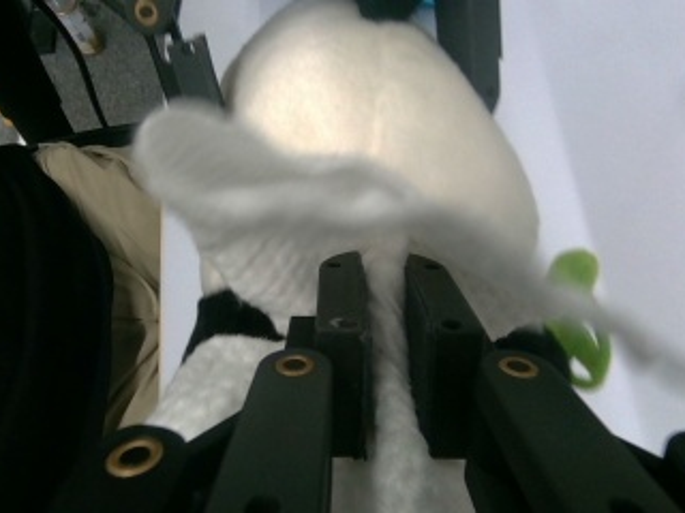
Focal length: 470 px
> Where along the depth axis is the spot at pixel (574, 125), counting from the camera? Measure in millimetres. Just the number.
281
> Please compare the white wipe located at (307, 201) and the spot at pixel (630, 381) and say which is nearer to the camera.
white wipe located at (307, 201)
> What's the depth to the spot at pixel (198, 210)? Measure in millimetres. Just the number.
114
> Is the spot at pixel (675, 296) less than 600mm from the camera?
Yep.
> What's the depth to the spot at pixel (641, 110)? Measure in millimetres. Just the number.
283
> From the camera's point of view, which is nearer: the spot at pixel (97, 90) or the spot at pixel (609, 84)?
spot at pixel (609, 84)
